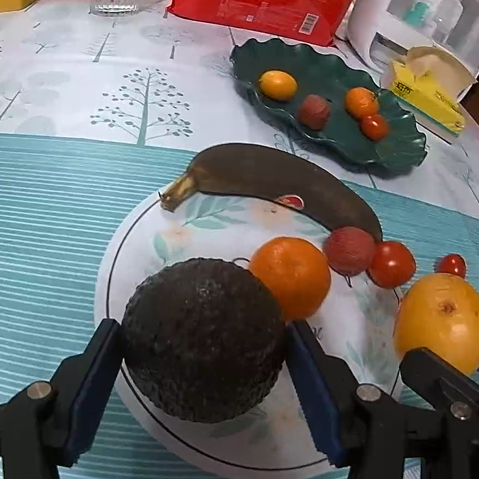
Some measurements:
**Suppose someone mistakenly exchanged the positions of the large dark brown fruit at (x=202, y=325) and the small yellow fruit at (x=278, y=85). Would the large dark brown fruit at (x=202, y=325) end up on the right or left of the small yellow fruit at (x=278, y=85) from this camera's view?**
right

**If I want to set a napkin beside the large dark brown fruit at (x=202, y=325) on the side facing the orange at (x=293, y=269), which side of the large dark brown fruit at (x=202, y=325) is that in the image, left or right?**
right

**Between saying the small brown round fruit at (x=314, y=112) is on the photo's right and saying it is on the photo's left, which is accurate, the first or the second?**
the first

